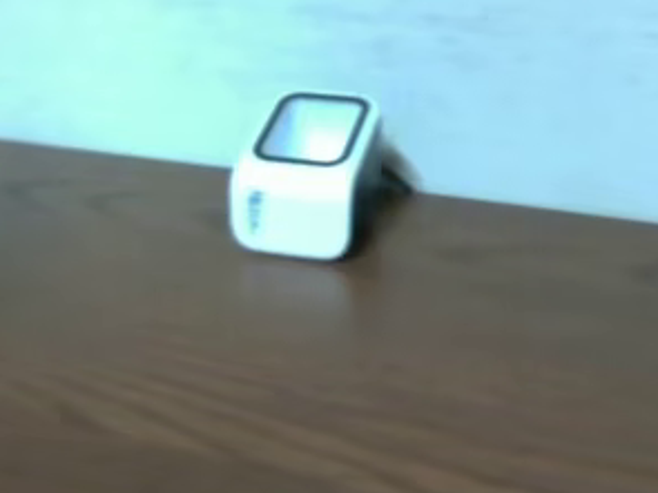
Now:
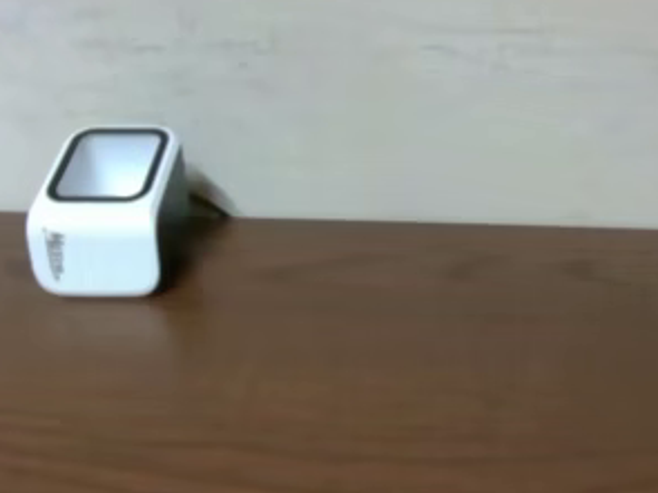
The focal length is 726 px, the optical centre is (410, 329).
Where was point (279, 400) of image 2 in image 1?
[459, 381]
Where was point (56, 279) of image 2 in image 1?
[252, 235]
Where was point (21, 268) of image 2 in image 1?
[220, 221]
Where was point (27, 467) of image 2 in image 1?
[219, 410]
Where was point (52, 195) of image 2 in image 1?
[257, 153]
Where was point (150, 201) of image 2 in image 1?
[348, 168]
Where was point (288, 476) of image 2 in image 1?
[466, 458]
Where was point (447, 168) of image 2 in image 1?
[645, 164]
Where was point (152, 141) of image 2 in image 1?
[354, 110]
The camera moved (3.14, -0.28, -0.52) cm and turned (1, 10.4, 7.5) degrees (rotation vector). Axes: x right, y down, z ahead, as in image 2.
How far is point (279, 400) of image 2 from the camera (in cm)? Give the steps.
Same point in image 1: (459, 381)
Lens distortion: small
With the camera's turn undone = (459, 381) rotated by (-1, -10.4, -7.5) degrees = (334, 396)
Shift in x = 334 - 279 = 55 px
Pixels from centre = 334 - 410 = -76 px
Depth = (focal length * move right - pixels from centre * move ahead) / shift = (726 * 3.14 - (-76) * (-0.52)) / 55 = (2279.64 - 39.52) / 55 = 2240.12 / 55 = 40.7 cm
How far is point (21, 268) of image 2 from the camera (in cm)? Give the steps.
Same point in image 1: (220, 221)
Lens distortion: small
With the camera's turn undone = (220, 221) rotated by (-1, -10.4, -7.5) degrees = (59, 263)
Shift in x = 59 - 21 = 38 px
Pixels from centre = 59 - 410 = -351 px
Depth = (focal length * move right - pixels from centre * move ahead) / shift = (726 * 3.14 - (-351) * (-0.52)) / 38 = (2279.64 - 182.52) / 38 = 2097.12 / 38 = 55.2 cm
